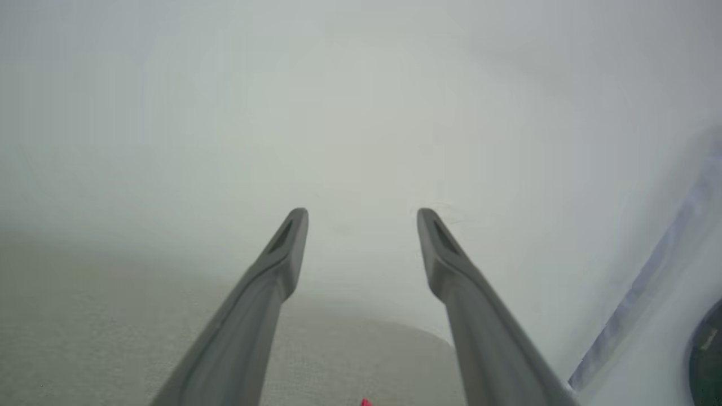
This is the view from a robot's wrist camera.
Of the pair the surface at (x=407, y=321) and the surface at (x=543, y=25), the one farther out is the surface at (x=407, y=321).
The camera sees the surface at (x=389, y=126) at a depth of 52 cm.
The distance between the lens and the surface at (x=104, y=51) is 47 cm.
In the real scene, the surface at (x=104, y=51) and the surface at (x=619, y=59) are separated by 94 cm, point to point.
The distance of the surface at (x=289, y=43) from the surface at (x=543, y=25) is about 45 cm.
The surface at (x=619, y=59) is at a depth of 49 cm.
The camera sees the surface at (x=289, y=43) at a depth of 47 cm.
